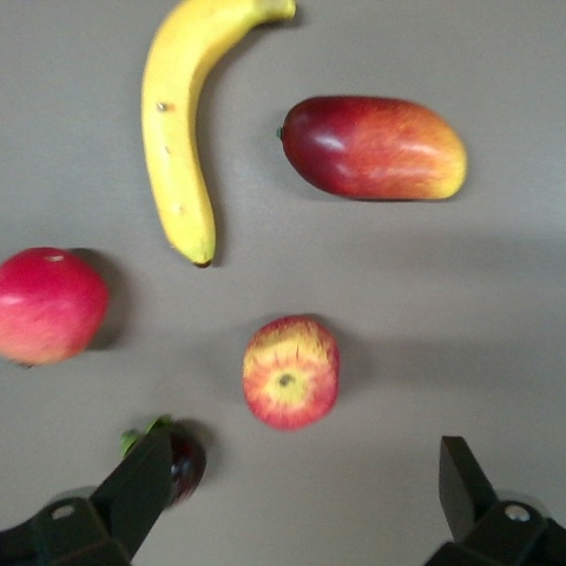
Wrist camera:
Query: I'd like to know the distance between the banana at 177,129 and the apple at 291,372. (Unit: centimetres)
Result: 17.5
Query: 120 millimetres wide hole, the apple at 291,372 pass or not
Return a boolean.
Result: true
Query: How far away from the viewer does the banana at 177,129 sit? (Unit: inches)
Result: 11.7
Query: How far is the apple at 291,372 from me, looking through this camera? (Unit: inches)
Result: 11.6
